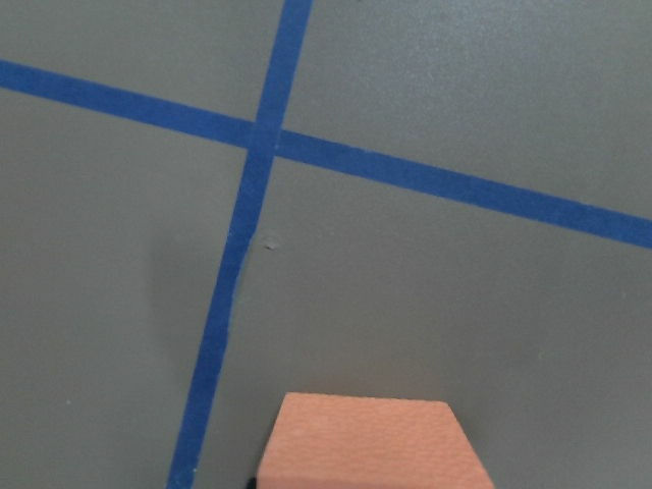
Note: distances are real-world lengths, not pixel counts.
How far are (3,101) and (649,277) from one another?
0.813ft

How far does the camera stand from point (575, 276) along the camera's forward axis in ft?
0.56

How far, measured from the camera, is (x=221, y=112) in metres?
0.17

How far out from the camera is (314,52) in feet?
0.56

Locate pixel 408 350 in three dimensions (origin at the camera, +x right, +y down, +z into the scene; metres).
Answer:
(0.031, 0.040, 0.176)

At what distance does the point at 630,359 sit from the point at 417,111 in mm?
120

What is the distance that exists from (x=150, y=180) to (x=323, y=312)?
8.1 centimetres

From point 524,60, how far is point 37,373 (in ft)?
0.71

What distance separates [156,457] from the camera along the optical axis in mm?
182

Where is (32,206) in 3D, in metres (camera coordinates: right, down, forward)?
(-0.111, -0.014, 0.177)

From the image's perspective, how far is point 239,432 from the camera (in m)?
0.18

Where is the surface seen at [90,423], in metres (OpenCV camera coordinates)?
(-0.092, 0.070, 0.182)

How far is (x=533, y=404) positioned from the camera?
0.17 m

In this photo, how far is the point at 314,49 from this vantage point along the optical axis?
0.558 ft

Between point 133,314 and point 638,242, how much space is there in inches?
7.43

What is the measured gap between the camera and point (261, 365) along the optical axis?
178 millimetres

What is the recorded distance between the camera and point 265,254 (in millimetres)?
175

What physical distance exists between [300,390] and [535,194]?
0.372 ft
